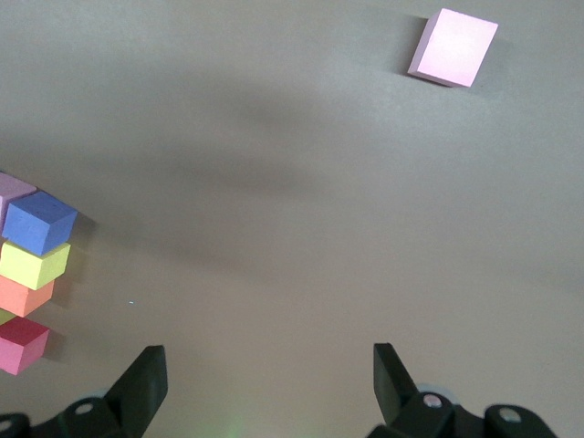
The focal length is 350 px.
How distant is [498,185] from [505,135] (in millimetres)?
64

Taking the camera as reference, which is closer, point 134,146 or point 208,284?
point 134,146

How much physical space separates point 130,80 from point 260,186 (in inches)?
8.83

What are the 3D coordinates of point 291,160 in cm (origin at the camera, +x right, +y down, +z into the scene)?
(-0.4, -8.2, 48.3)

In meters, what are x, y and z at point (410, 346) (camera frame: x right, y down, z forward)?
(0.185, 0.201, 0.561)

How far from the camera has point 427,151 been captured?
456mm

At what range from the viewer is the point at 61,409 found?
0.72 m

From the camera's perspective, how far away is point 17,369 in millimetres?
596

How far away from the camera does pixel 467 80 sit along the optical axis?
1.216 feet

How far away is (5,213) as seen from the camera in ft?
1.62

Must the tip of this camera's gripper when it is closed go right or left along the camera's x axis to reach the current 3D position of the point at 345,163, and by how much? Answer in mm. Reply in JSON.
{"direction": "right", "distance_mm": 79}

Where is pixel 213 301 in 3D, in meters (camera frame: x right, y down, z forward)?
(-0.132, 0.133, 0.580)

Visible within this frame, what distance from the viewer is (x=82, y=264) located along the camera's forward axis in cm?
58.9

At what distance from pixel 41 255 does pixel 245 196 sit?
1.046 feet

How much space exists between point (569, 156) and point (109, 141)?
0.62 metres

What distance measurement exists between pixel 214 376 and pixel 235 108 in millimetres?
469

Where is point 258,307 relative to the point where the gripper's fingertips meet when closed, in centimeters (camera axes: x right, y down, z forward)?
(-4.7, 8.2, 41.0)

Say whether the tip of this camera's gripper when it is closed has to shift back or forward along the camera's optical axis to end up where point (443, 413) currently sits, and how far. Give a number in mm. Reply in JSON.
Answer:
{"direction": "back", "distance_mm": 66}

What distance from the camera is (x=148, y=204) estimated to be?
1.752ft

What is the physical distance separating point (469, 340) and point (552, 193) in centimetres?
24.7

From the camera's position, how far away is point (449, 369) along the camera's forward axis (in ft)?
1.86

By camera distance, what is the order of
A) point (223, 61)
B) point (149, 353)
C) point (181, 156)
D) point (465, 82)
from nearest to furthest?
point (149, 353) → point (465, 82) → point (223, 61) → point (181, 156)

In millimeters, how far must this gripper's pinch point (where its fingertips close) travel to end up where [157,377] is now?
50

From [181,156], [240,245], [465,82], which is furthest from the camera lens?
[240,245]

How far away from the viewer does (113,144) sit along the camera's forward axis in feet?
1.66

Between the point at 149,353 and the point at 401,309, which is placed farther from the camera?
the point at 401,309

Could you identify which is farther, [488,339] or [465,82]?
[488,339]
